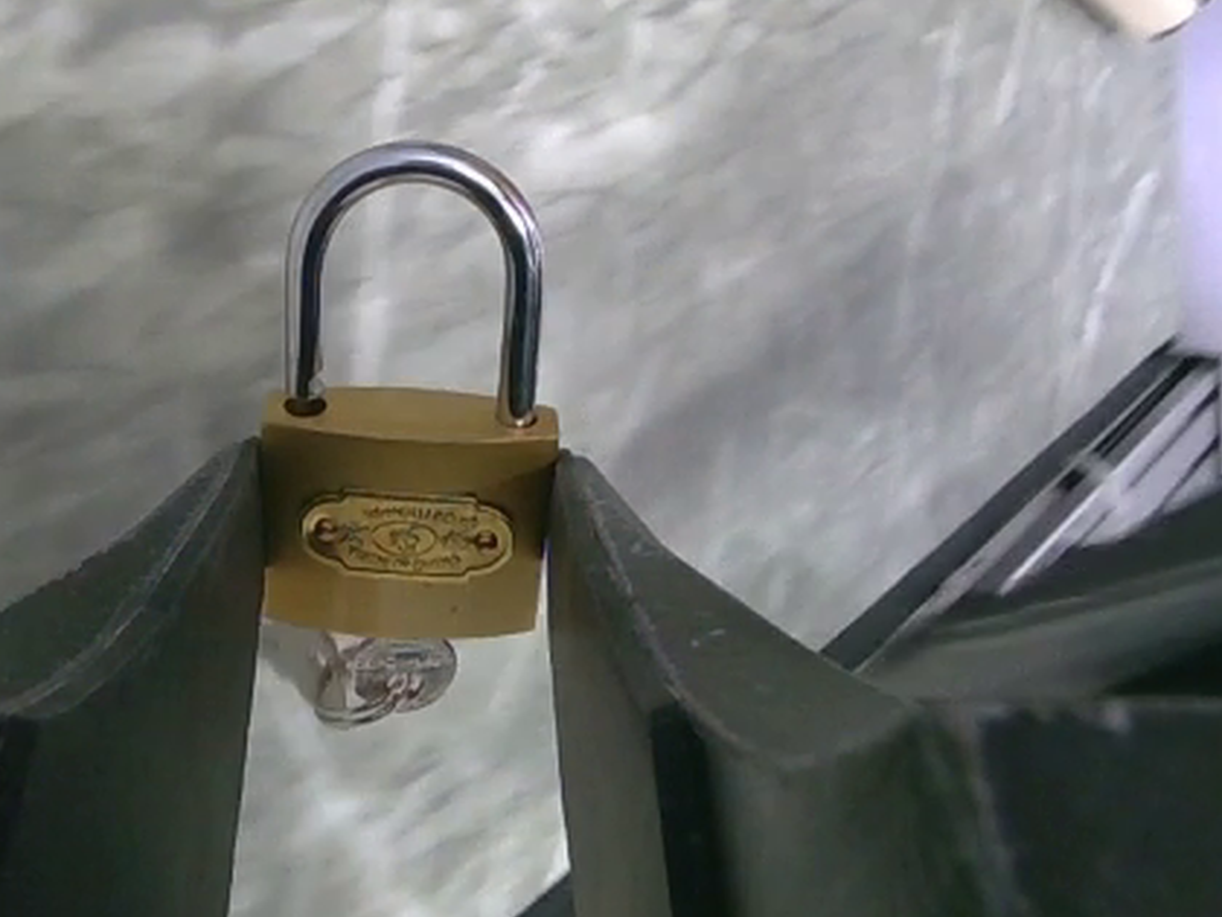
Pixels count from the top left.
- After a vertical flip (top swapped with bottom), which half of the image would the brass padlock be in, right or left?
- Left
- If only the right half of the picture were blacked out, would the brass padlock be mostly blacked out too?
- No
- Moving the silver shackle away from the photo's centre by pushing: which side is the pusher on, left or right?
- Right
